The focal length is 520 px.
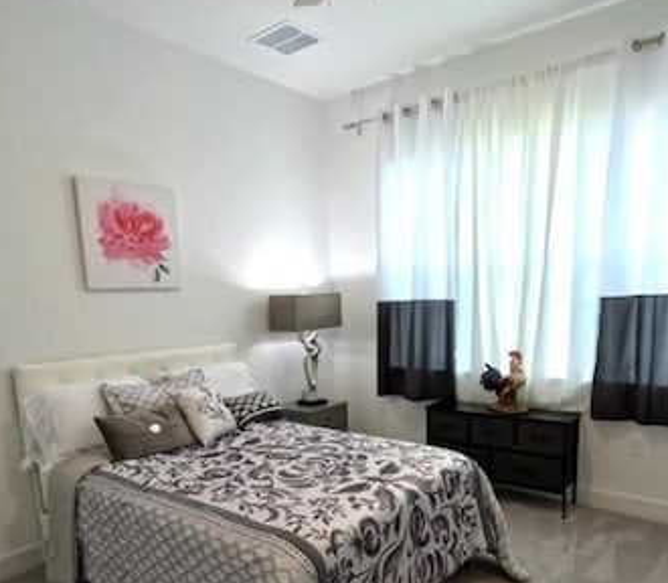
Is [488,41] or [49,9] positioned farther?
[488,41]

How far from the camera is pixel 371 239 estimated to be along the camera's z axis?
13.6ft

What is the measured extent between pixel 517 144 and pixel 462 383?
1.54 m

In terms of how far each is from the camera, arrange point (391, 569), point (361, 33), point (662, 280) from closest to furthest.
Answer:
point (391, 569) → point (662, 280) → point (361, 33)

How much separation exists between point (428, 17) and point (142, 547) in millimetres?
3054

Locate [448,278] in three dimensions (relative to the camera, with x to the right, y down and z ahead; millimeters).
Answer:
(779, -40, 3572)

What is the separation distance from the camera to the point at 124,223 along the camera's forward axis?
3093 mm

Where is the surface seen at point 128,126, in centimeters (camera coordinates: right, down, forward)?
(-115, -87, 320)

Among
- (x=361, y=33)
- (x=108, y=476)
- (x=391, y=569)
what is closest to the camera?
(x=391, y=569)

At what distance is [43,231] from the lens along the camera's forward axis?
2.80 m

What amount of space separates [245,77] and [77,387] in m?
2.38

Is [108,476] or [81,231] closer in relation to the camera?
[108,476]

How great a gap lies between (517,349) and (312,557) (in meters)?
2.22

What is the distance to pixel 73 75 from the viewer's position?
118 inches

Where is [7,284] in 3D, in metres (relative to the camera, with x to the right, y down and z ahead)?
(-1.59, 0.01, 2.64)

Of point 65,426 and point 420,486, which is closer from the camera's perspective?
point 420,486

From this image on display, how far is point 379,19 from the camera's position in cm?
321

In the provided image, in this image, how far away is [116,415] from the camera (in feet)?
8.17

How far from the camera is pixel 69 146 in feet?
9.66

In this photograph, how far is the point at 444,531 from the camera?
2.06m

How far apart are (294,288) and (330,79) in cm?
150

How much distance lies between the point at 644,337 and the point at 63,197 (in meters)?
3.17

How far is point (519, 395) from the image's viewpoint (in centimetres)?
322
